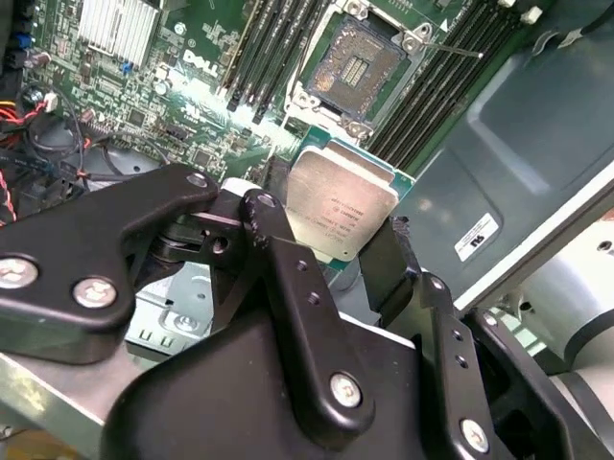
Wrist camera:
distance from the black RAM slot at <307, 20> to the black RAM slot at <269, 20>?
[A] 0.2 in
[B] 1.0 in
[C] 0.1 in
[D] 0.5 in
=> B
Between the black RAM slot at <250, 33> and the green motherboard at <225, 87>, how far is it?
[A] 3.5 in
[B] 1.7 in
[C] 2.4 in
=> B
